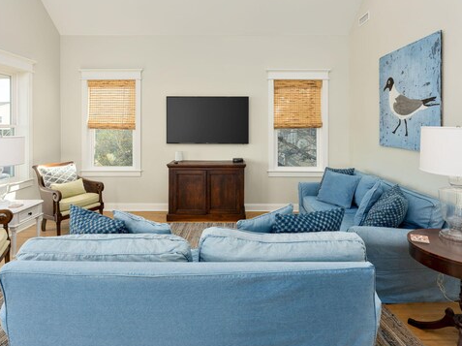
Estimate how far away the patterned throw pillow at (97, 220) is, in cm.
202.5
